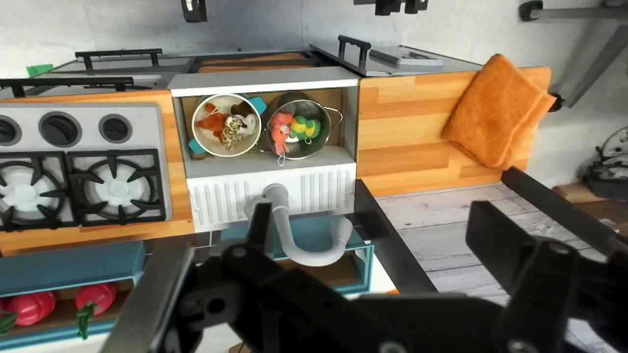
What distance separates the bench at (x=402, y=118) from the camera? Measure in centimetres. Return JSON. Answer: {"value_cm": 69.1}
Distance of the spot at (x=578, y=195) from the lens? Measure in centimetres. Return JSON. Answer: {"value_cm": 172.4}
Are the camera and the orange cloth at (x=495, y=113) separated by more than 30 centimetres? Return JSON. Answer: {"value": true}
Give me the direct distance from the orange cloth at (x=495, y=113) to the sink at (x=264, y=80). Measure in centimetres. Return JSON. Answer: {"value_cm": 46.1}
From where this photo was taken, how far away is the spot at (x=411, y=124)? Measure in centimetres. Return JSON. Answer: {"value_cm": 70.0}
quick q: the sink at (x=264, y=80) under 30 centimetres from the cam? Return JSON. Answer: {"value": false}
